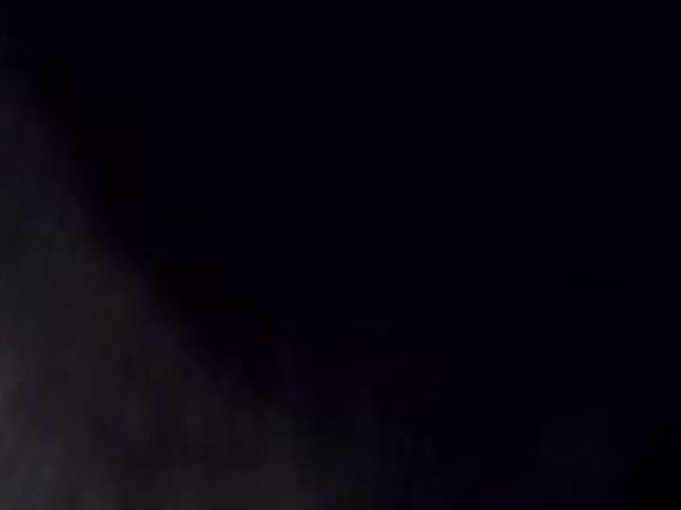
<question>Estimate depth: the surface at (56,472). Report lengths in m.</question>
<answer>Approx. 0.046 m</answer>
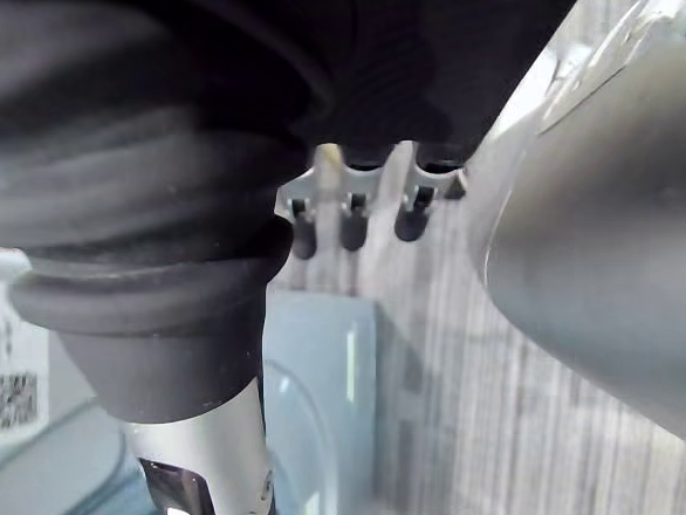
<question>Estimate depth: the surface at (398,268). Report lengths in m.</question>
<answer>Approx. 0.668 m</answer>
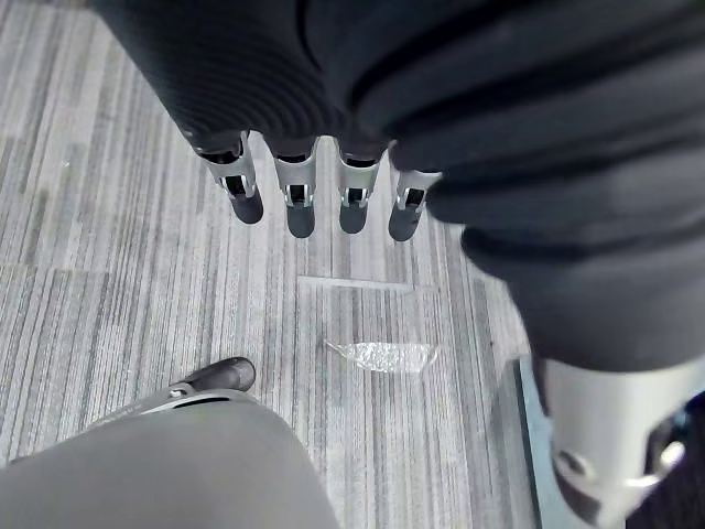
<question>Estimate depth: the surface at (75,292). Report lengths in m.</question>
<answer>Approx. 0.555 m</answer>
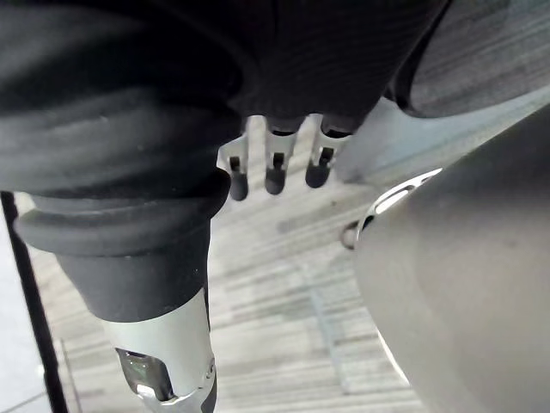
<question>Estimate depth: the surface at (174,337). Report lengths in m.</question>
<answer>Approx. 0.165 m</answer>
